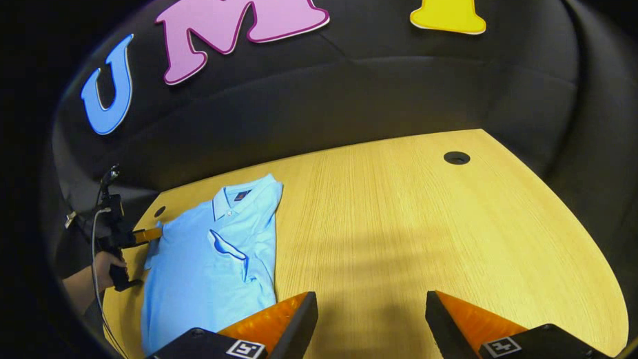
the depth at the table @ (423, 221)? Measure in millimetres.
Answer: Approximately 264mm
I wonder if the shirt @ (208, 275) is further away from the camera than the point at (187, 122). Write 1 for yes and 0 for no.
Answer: 0
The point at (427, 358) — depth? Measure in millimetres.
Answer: Approximately 122mm
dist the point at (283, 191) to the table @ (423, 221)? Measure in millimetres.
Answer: Approximately 282mm
